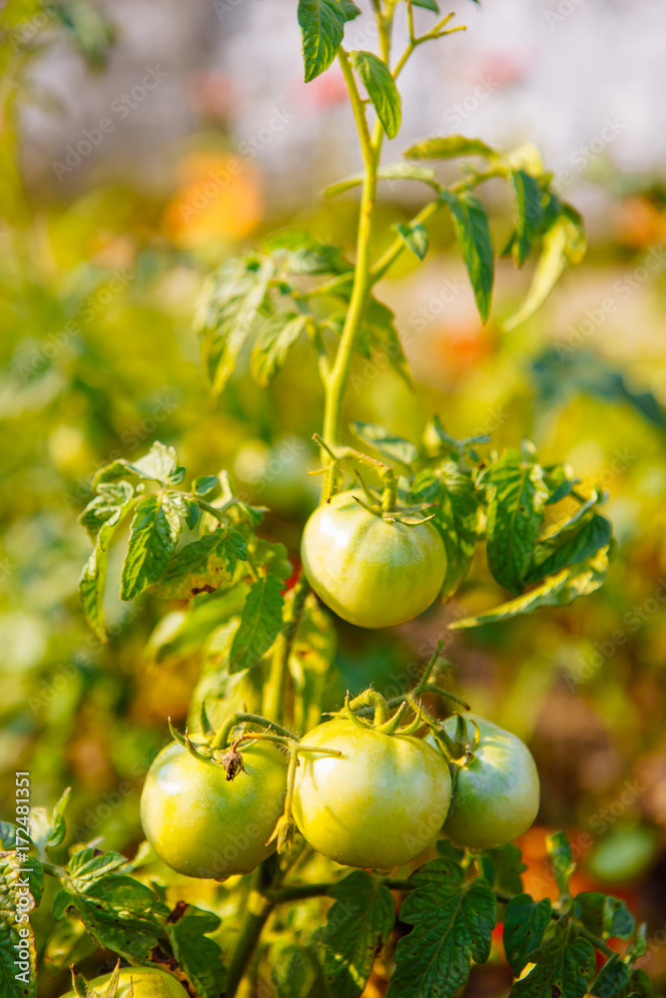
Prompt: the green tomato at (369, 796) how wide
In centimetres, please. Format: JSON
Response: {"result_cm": 5.8}

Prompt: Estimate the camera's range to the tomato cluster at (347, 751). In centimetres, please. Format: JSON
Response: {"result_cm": 40.1}

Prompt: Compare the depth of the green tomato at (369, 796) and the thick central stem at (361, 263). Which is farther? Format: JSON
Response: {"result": "thick central stem"}

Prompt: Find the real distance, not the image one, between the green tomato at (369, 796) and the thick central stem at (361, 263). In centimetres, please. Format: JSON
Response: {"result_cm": 24.0}

